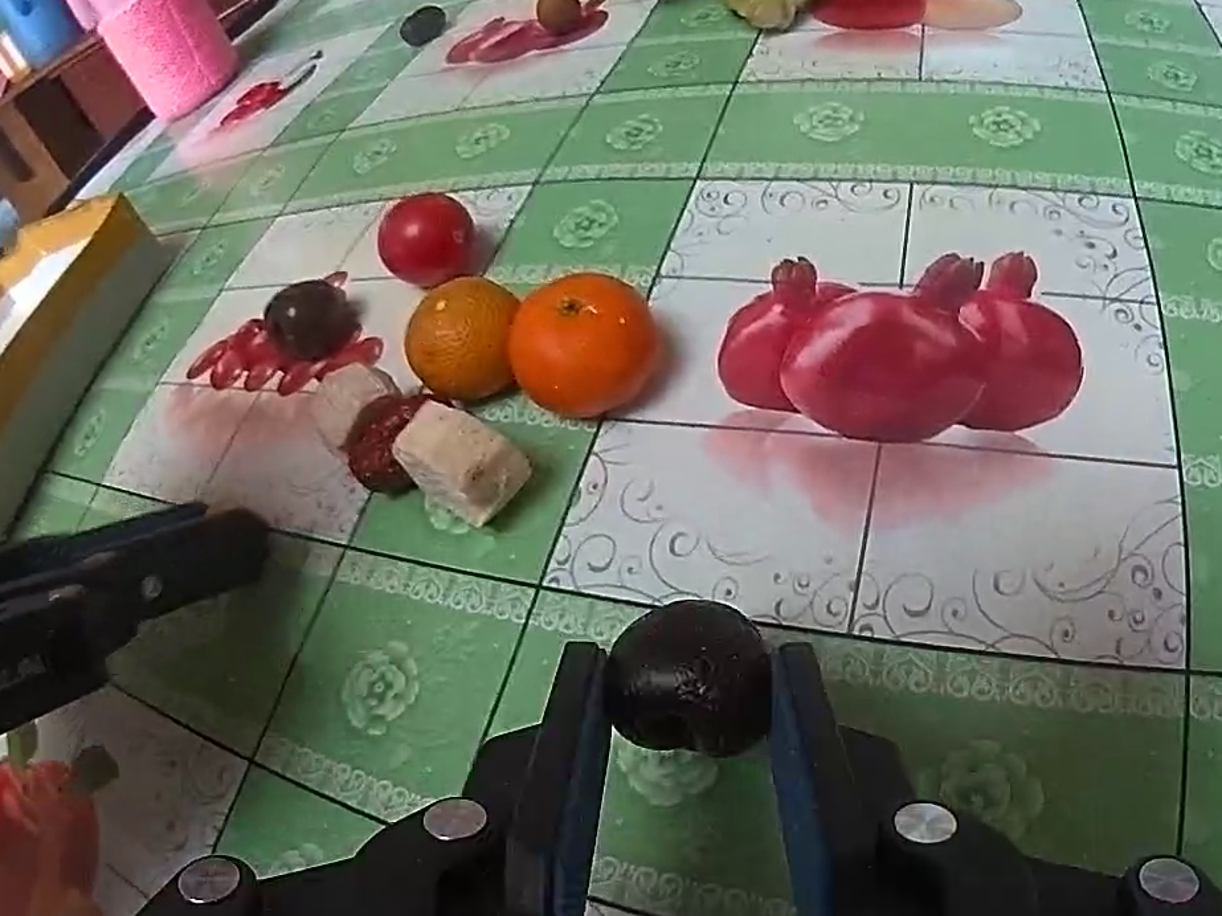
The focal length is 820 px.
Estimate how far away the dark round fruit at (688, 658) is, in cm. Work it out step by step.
Real size ≈ 2.3 cm
Edges: (688, 600), (688, 751)
Size in the image = 751 - 600 = 151 px
Distance from the camera = focal length · real size / size in the image = 820 · 2.3 / 151 = 12.5 cm
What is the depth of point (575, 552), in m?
0.177
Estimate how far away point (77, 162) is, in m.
1.665
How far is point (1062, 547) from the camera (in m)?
0.149
